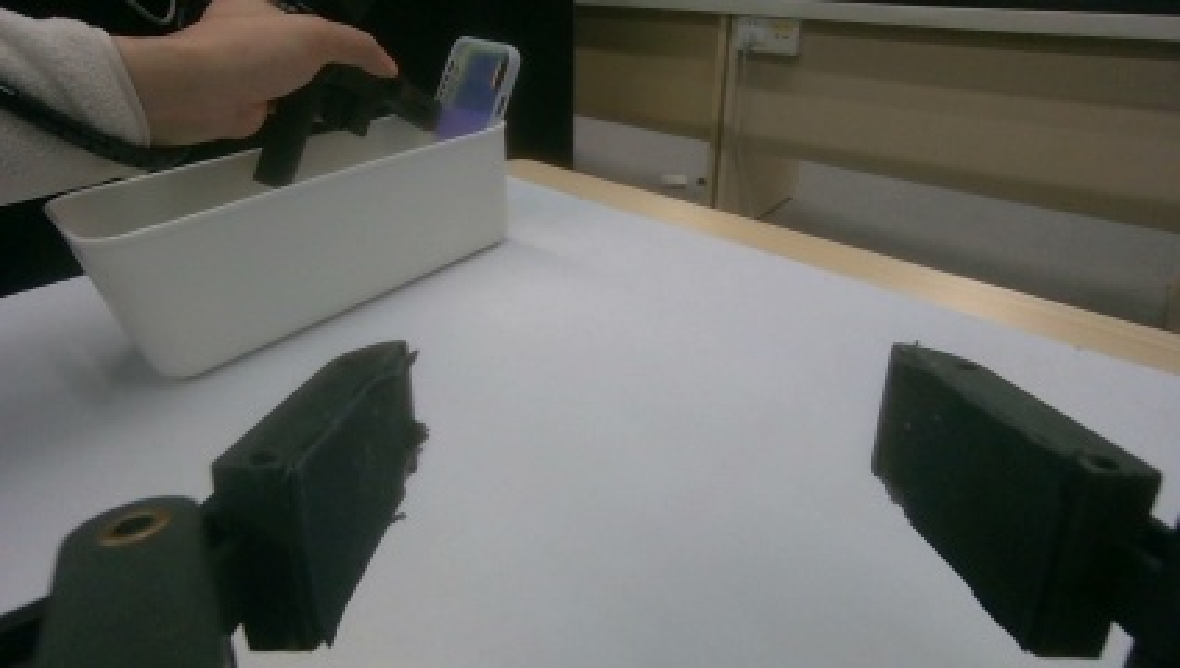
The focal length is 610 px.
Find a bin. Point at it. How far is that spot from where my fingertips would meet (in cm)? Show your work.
Where the fingertips would meet: pixel (636, 368), depth ≈ 11.2 cm
Bin: pixel (307, 265), depth ≈ 36.8 cm
Forward = object depth - fingertip depth = 36.8 - 11.2 = 25.6 cm
Right of the fingertips ≈ -18.0 cm
Down from the fingertips ≈ -4.8 cm
Straight-line distance = √(forward² + right² + down²) = √(25.6² + (-18.0)² + (-4.8)²) = 31.7 cm
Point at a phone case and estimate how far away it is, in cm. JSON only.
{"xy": [477, 84], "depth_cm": 44.9}
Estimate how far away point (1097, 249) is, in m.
1.888
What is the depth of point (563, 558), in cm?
24.6
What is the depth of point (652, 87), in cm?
182.4
